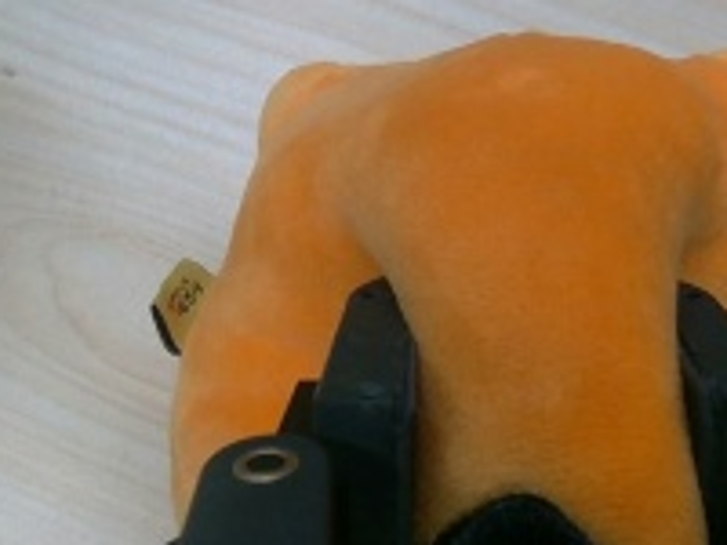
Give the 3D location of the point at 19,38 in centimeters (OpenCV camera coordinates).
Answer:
(-9.3, -6.4, 22.8)

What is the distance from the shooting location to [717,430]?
72mm

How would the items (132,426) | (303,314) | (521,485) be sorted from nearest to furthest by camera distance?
(521,485) < (303,314) < (132,426)

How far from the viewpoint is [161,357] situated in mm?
195

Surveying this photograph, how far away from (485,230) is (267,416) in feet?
0.14

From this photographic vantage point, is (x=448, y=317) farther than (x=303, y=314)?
No

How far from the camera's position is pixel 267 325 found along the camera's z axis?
0.380ft

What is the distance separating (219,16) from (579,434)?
0.19 metres

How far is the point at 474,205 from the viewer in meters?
0.08

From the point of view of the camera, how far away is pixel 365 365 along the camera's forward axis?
7.9 cm

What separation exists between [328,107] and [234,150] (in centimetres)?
9.2

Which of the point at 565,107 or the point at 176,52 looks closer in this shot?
the point at 565,107

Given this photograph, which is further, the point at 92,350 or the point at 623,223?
the point at 92,350

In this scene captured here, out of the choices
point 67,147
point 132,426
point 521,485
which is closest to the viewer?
point 521,485

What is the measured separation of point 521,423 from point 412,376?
12mm

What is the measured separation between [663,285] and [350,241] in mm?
41

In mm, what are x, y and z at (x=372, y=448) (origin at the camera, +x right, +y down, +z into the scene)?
(1, 16, 73)

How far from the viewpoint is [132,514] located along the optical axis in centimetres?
18.4

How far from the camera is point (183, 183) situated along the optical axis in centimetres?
21.1

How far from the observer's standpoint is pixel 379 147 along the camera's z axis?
3.68 inches

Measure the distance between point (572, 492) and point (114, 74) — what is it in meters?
0.19

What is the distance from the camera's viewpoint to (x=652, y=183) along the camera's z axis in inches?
3.35

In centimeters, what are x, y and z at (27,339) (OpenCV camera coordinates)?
(-7.9, 1.6, 19.9)
